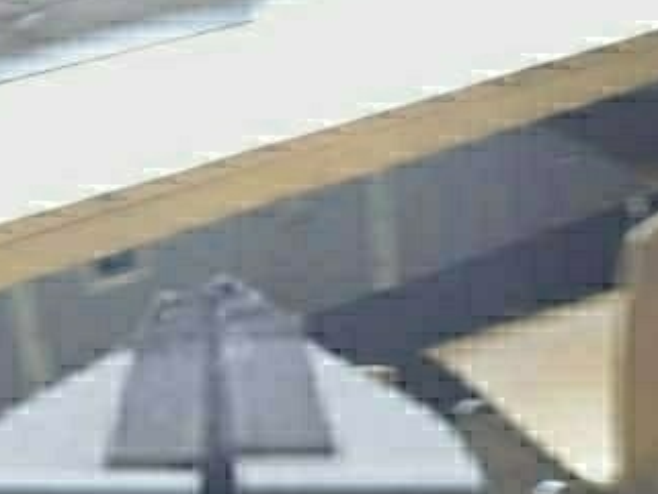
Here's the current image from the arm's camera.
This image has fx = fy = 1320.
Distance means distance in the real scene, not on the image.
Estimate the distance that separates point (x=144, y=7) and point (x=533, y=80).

0.48m

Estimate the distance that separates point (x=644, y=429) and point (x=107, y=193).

0.62m

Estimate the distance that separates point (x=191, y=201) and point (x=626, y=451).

0.53m

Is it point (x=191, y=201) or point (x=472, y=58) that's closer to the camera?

point (x=191, y=201)

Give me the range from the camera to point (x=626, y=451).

1.42m

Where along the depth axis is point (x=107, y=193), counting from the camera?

1.36m

